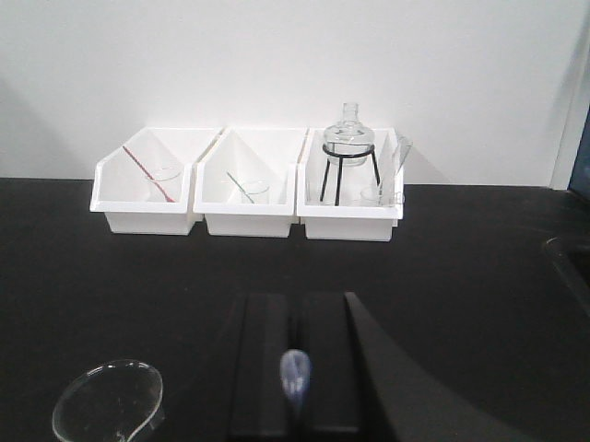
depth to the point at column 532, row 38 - 29 in.
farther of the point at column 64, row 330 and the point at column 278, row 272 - The point at column 278, row 272.
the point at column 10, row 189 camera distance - 36 in.
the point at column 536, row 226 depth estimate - 28 in.
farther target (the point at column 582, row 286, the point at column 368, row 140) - The point at column 368, row 140.
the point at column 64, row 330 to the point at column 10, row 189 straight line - 20 in.
